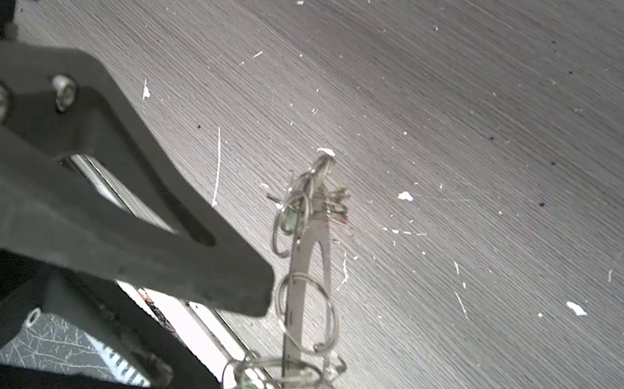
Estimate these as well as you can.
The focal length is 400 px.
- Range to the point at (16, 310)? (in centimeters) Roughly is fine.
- ~10 cm
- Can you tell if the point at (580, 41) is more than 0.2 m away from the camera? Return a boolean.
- True
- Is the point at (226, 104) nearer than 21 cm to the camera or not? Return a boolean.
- False
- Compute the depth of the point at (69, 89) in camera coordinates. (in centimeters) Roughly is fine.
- ~9 cm
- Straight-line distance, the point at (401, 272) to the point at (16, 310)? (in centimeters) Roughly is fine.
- ~30 cm
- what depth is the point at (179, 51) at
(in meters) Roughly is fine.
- ~0.40 m
